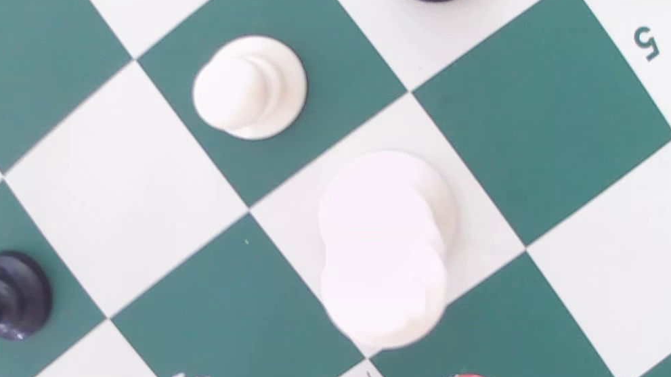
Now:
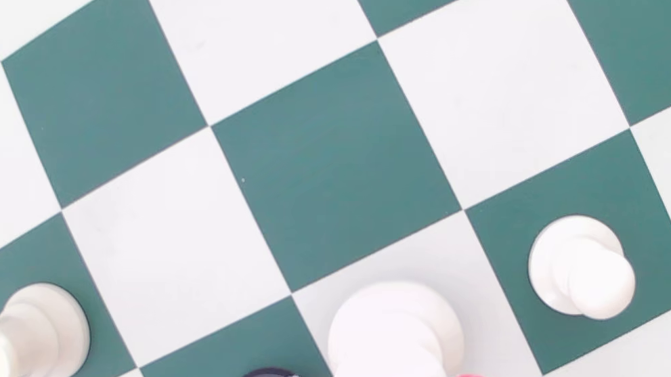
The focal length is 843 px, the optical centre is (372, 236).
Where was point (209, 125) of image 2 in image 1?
out of view
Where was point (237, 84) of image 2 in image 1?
out of view
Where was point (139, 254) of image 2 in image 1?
out of view
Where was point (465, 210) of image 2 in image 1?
[137, 60]
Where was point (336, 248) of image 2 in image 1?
[33, 126]
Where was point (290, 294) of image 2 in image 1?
[5, 179]
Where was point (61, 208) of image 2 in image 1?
out of view
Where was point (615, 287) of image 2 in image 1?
[243, 93]
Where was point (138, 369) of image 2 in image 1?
out of view
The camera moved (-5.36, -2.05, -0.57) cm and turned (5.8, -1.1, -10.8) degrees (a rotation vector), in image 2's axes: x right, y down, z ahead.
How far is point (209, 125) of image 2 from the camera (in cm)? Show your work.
Match in image 1: out of view, so can't triangulate
Depth by eye ≈ 16.2 cm
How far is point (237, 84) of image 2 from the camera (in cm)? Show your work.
Match in image 1: out of view, so can't triangulate
Depth by eye ≈ 16.1 cm
